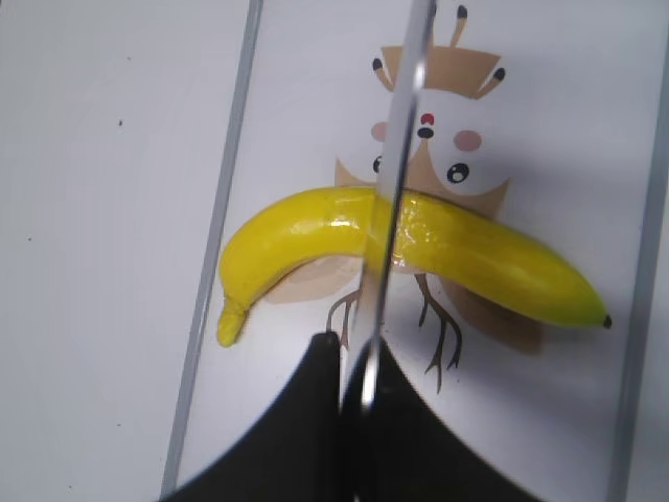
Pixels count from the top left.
What distance separates pixel (366, 238) from the camera?
A: 8.8 cm B: 14.4 cm C: 23.7 cm
C: 23.7 cm
Is pixel (254, 55) more distant from the camera than 60 cm?
A: No B: Yes
A: No
For the log: distance between pixel (622, 191) and pixel (540, 417)?
A: 23.3 cm B: 11.0 cm C: 49.3 cm
B: 11.0 cm
Pixel (381, 69) is how far from the camera?
A: 6.4 cm B: 52.3 cm C: 26.0 cm D: 12.9 cm
C: 26.0 cm
What is the Euclidean distance between pixel (381, 69) and pixel (366, 238)?
A: 4.2 cm B: 0.9 cm C: 8.9 cm D: 1.9 cm
C: 8.9 cm
